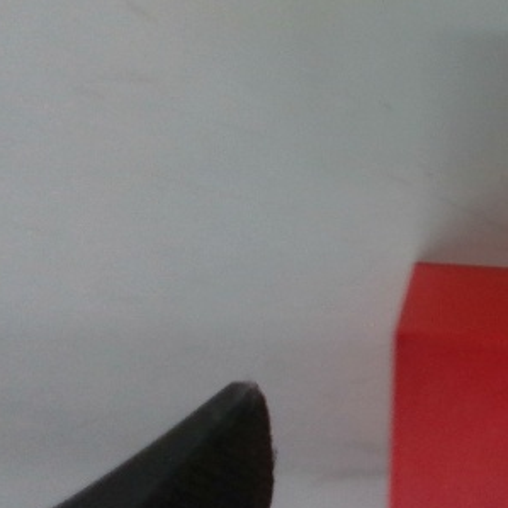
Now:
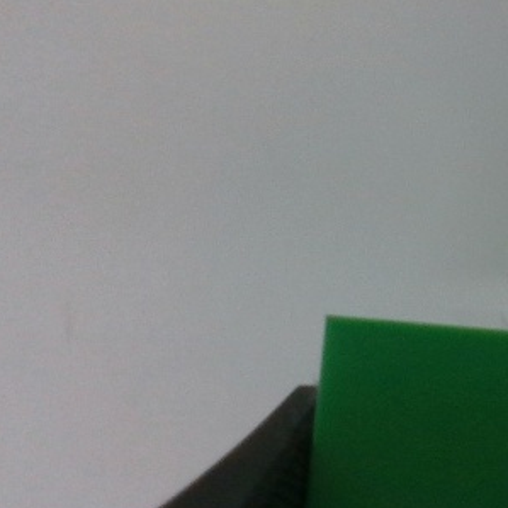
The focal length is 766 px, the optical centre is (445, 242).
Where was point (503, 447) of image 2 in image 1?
moved
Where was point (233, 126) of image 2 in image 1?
out of view
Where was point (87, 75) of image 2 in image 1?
out of view
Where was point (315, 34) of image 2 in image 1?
out of view
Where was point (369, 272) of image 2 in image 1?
out of view
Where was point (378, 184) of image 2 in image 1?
out of view
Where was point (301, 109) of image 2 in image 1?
out of view
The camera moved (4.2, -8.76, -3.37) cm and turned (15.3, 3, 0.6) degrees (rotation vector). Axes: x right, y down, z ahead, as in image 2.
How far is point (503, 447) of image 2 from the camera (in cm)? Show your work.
Match in image 1: it moved, so can't triangulate
Estimated depth ≈ 9.3 cm
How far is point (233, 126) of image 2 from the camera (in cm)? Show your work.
Match in image 1: out of view, so can't triangulate
Estimated depth ≈ 20.6 cm
